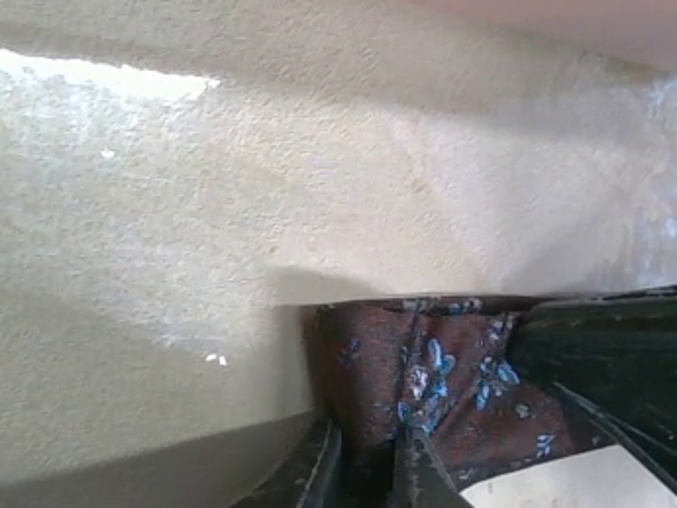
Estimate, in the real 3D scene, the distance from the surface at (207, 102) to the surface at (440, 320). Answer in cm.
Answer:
Around 6.4 cm.
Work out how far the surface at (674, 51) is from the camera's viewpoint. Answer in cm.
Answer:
Around 16.8 cm.
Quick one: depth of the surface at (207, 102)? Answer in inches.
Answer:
Around 5.2 in.
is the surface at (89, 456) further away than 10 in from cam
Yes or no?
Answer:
No.
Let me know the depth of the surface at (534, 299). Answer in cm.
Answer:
Around 19.0 cm.
